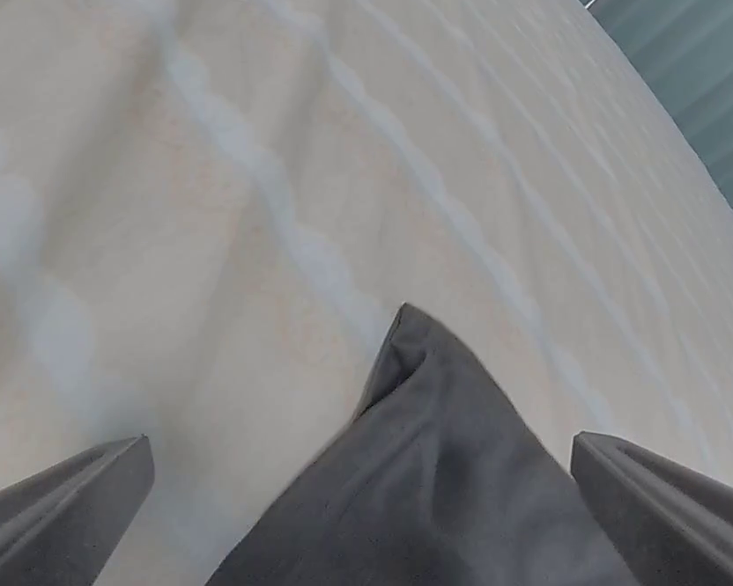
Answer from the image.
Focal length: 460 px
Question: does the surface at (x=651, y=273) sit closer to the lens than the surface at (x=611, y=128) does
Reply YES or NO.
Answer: YES.

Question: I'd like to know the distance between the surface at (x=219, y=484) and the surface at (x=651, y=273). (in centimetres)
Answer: About 33.0 cm.

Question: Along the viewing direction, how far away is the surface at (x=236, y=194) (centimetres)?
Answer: About 13.3 cm.

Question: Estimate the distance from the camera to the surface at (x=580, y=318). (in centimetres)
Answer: About 22.1 cm.

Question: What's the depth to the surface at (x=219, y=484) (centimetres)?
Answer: About 10.2 cm.

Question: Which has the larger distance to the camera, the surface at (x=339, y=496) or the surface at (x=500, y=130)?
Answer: The surface at (x=500, y=130).

